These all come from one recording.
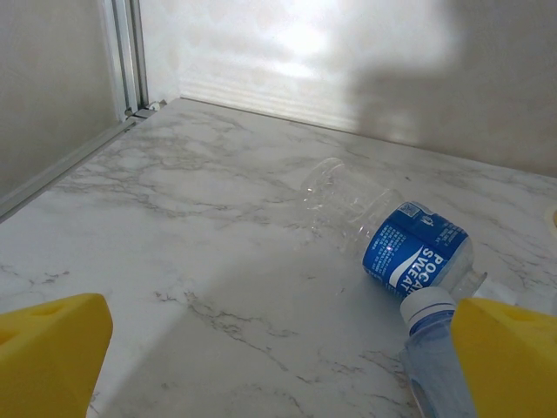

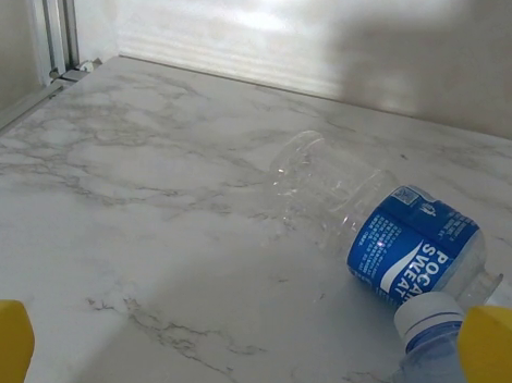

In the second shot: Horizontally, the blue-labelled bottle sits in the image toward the right.
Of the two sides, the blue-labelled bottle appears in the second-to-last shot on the right.
